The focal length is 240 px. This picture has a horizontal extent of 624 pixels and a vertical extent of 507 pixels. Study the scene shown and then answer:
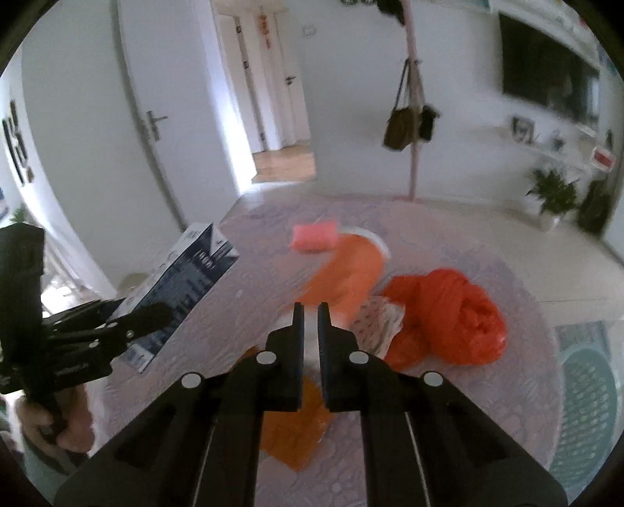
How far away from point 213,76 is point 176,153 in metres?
0.852

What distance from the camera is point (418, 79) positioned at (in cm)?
94.2

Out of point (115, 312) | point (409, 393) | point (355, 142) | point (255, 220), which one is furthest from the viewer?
point (355, 142)

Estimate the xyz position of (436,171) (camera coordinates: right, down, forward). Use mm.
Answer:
(897, -591, 1480)

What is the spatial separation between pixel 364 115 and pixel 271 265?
1465 mm

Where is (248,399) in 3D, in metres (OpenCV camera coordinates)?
(-0.019, 0.043, 0.061)

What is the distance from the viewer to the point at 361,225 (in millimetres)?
331

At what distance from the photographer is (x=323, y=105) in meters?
1.400

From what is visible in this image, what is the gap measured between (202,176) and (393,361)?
1.803m

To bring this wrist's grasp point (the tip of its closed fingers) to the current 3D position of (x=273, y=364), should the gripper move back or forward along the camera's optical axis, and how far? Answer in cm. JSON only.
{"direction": "back", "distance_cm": 5.3}

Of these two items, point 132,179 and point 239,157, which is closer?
point 132,179

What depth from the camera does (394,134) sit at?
1141 millimetres

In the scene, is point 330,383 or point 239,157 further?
point 239,157

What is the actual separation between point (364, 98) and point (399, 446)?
1655 millimetres

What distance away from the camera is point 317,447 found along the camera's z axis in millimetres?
146

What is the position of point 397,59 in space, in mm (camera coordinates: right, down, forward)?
(521, -1174, 1027)

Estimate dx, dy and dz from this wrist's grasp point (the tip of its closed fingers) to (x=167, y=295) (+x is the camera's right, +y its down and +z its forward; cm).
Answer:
(-10.1, -0.8, 1.5)

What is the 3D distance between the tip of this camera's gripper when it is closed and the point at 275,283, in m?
0.160

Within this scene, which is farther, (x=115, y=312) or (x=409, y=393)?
(x=115, y=312)

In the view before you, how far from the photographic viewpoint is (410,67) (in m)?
0.901

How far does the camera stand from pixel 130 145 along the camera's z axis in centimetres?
100.3

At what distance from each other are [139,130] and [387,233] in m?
1.522

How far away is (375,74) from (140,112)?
1.434 m

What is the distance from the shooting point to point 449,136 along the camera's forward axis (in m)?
1.275

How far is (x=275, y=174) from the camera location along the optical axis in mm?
2429

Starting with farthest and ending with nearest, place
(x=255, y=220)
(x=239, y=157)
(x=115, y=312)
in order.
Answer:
(x=239, y=157) → (x=255, y=220) → (x=115, y=312)

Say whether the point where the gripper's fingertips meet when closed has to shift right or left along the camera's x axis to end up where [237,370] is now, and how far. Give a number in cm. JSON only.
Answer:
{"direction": "left", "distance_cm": 2.7}
